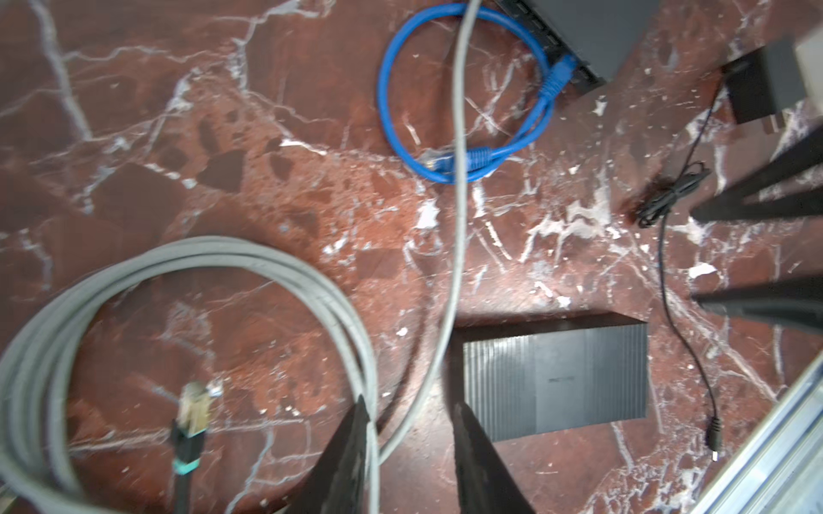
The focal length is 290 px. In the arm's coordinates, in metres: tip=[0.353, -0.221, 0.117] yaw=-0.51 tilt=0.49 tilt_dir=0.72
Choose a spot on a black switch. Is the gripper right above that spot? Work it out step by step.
Black switch: at (591, 31)
Going straight down, the gripper lands at: (379, 334)
Error right in the picture ≈ 0.137 m
Error up in the picture ≈ 0.189 m
Picture right, in the arm's axes = (cos(yaw), sin(yaw)) = (cos(-0.51), sin(-0.51)) = (0.873, -0.488)
Picture up, in the arm's axes = (-sin(yaw), cos(yaw)) = (0.488, 0.873)
Move = error right × picture right + error up × picture up = 0.137 × (0.873, -0.488) + 0.189 × (0.488, 0.873) = (0.212, 0.098) m
Target = tip + move = (0.353, -0.221) + (0.212, 0.098) = (0.565, -0.123) m
Distance to move = √(0.212² + 0.098²) = 0.234 m
Lined up (within 0.02 m)? 0.234 ≥ 0.02, so no
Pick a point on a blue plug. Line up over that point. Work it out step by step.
Blue plug: at (559, 76)
Going straight down, the gripper lands at: (379, 334)
Error right in the picture ≈ 0.120 m
Error up in the picture ≈ 0.164 m
Picture right, in the arm's axes = (cos(yaw), sin(yaw)) = (cos(-0.51), sin(-0.51)) = (0.873, -0.488)
Picture up, in the arm's axes = (-sin(yaw), cos(yaw)) = (0.488, 0.873)
Move = error right × picture right + error up × picture up = 0.120 × (0.873, -0.488) + 0.164 × (0.488, 0.873) = (0.185, 0.085) m
Target = tip + move = (0.353, -0.221) + (0.185, 0.085) = (0.538, -0.136) m
Distance to move = √(0.185² + 0.085²) = 0.204 m
Lined up before moving (within 0.02 m)? 0.204 ≥ 0.02, so no
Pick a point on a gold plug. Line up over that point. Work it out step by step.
Gold plug: at (193, 409)
Going straight down, the gripper lands at: (379, 334)
Error right in the picture ≈ -0.096 m
Error up in the picture ≈ -0.019 m
Picture right, in the arm's axes = (cos(yaw), sin(yaw)) = (cos(-0.51), sin(-0.51)) = (0.873, -0.488)
Picture up, in the arm's axes = (-sin(yaw), cos(yaw)) = (0.488, 0.873)
Move = error right × picture right + error up × picture up = -0.096 × (0.873, -0.488) + (-0.019) × (0.488, 0.873) = (-0.093, 0.030) m
Target = tip + move = (0.353, -0.221) + (-0.093, 0.030) = (0.260, -0.191) m
Distance to move = √((-0.093)² + 0.030²) = 0.098 m
Lined up before moving (within 0.02 m)? 0.098 ≥ 0.02, so no
